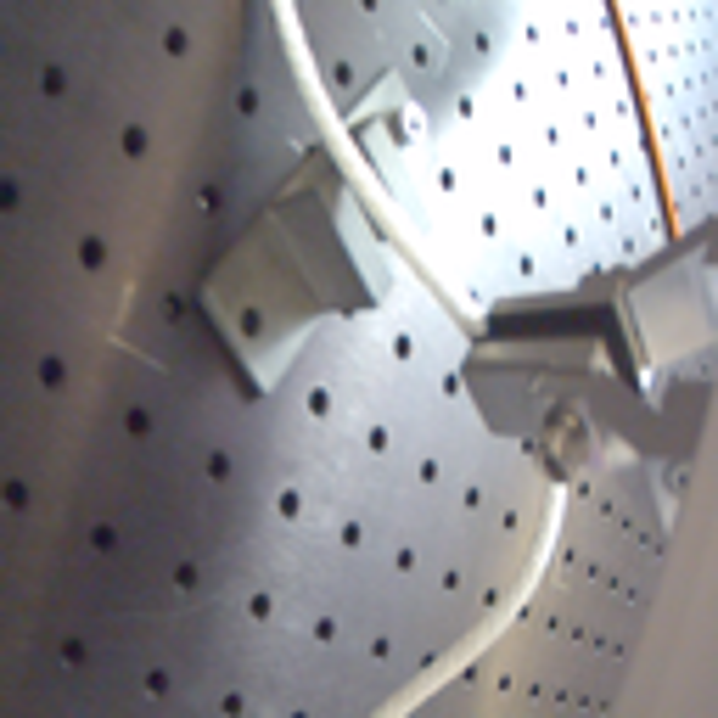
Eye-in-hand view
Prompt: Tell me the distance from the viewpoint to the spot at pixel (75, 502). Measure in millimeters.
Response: 135 millimeters

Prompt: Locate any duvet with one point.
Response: I can't spot any duvet.

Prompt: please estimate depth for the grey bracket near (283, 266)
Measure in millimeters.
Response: 165 millimeters

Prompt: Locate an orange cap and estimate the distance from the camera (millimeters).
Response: I can't tell, because I don't see any orange cap.

